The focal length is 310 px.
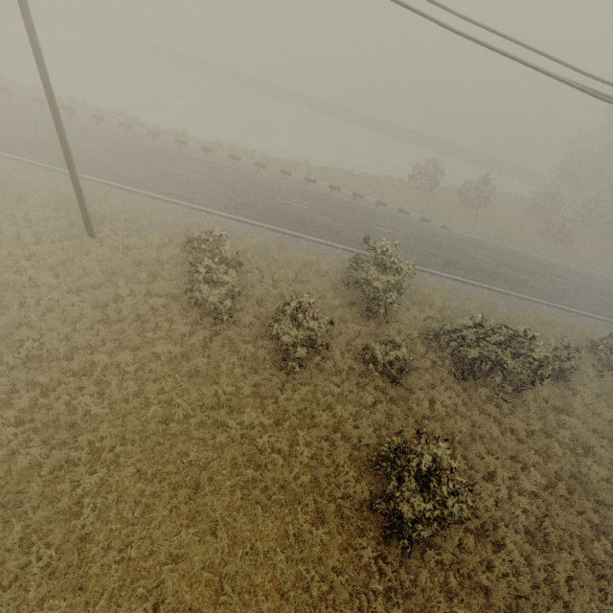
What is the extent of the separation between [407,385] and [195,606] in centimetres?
988

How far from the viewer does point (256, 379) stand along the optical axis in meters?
11.4

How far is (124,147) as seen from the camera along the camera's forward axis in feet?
69.6

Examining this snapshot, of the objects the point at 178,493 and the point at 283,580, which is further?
the point at 178,493

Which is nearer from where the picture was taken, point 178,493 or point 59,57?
point 178,493

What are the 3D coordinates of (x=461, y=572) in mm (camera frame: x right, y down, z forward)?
(4432, 7615, 8781)

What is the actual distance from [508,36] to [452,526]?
45.9 feet

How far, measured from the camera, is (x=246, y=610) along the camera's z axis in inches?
285

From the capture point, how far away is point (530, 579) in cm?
930

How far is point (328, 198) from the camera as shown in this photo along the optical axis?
78.8 feet

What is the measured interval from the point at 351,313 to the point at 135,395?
964 centimetres

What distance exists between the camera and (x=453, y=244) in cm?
2381

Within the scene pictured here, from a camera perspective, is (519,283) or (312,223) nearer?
(312,223)

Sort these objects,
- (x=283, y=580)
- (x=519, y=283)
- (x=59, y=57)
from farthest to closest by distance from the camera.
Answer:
1. (x=59, y=57)
2. (x=519, y=283)
3. (x=283, y=580)

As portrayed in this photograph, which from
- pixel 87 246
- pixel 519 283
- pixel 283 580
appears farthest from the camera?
pixel 519 283

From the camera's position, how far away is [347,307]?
16.1m

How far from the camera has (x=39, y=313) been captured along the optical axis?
11219 mm

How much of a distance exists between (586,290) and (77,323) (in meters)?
33.1

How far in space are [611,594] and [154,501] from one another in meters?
14.0

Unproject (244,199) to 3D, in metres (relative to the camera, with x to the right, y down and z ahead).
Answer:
(-4.12, -7.12, 20.42)
